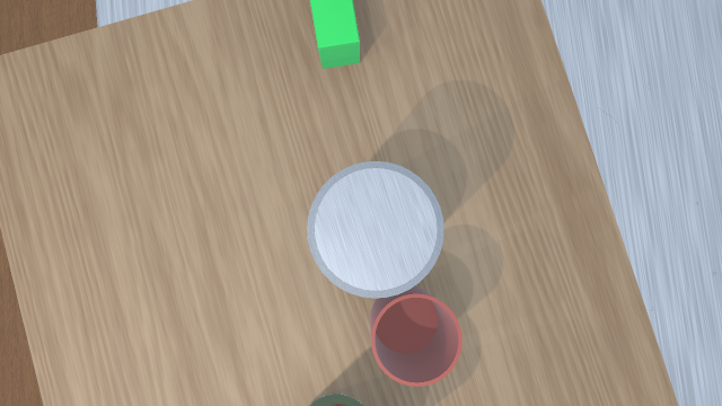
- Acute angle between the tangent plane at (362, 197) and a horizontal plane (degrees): 0
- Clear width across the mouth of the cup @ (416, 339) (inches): 1.8
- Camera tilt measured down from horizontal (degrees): 86
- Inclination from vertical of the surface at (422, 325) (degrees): 90
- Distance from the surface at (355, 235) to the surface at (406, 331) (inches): 5.3
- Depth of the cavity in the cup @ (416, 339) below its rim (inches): 2.6
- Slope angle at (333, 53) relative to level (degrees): 90
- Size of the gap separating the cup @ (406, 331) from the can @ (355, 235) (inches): 0.3
